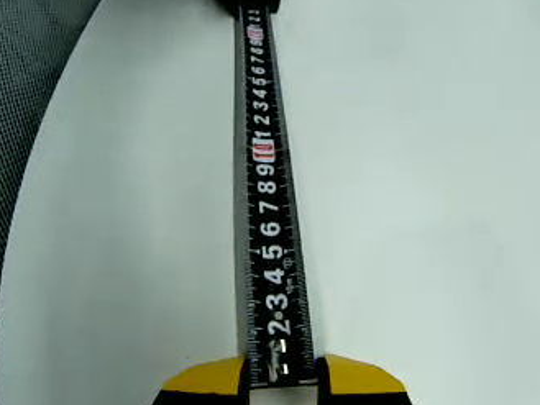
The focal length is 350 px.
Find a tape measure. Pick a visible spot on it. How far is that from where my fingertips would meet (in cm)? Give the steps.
Where the fingertips would meet: pixel (295, 343), depth ~ 12.5 cm
Tape measure: pixel (278, 350), depth ~ 11.5 cm
Forward = object depth - fingertip depth = 11.5 - 12.5 = -1.0 cm
Right of the fingertips ~ -0.7 cm
Down from the fingertips ~ -0.2 cm
Distance = sqrt(forward**2 + right**2 + down**2) = sqrt((-1.0)**2 + (-0.7)**2 + (-0.2)**2) = 1.2 cm
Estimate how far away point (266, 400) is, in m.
0.12
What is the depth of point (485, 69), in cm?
20.3
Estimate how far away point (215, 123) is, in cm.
18.2
